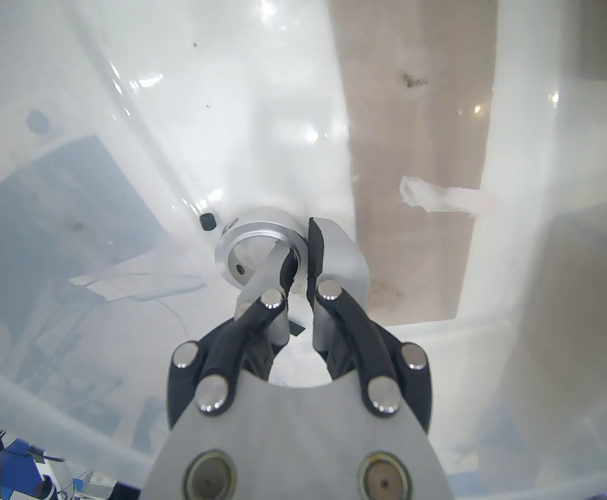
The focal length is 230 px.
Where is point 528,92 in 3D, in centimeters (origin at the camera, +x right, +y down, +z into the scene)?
(8.8, -5.8, 8.0)

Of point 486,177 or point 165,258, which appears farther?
point 165,258

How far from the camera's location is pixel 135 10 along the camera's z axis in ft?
0.237

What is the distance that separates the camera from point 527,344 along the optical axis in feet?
0.499

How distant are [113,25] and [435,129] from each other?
13.0 cm

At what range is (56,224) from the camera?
0.125 m

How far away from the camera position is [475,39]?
0.073m

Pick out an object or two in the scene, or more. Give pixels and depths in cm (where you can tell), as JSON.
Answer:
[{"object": "metal collar", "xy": [225, 248], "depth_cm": 11.9}, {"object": "clear bin", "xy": [143, 142]}]

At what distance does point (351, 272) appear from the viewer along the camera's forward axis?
0.320 ft

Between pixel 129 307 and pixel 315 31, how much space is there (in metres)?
0.201

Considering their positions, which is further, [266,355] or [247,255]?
[247,255]

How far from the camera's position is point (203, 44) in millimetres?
78

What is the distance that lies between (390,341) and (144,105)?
0.132m

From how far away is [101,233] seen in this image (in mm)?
127

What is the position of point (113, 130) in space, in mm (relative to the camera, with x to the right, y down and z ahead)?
(-84, -49, 95)

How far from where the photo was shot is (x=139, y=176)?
107 millimetres

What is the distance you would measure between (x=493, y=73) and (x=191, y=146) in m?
0.124

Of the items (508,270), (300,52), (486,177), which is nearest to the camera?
(300,52)
